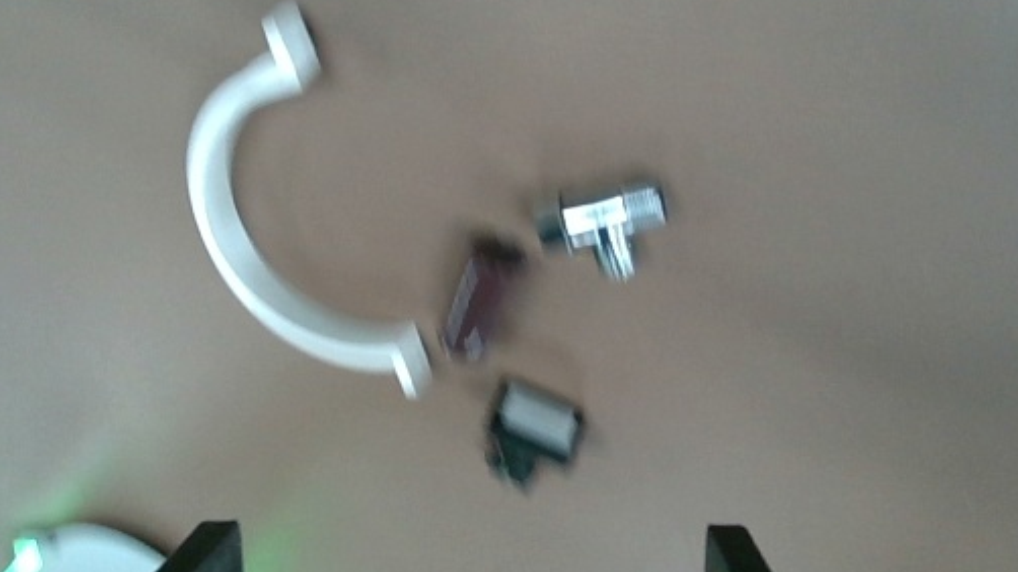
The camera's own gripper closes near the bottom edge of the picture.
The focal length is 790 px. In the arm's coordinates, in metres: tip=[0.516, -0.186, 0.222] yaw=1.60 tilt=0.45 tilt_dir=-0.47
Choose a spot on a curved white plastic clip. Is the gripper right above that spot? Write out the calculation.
Curved white plastic clip: pixel (226, 232)
Spot straight below the gripper: (611, 178)
Error right in the picture ~ -0.202 m
Error up in the picture ~ -0.040 m
Picture right, in the arm's axes = (cos(yaw), sin(yaw)) = (cos(1.60), sin(1.60)) = (-0.029, 1.000)
Picture up, in the arm's axes = (-sin(yaw), cos(yaw)) = (-1.000, -0.029)
Move = error right * picture right + error up * picture up = -0.202 * (-0.029, 1.000) + (-0.040) * (-1.000, -0.029) = (0.046, -0.201) m
Target = tip + move = (0.516, -0.186) + (0.046, -0.201) = (0.562, -0.387) m
Length of the move = sqrt(0.046**2 + (-0.201)**2) = 0.206 m
Lined up (within 0.02 m)? 0.206 >= 0.02, so no
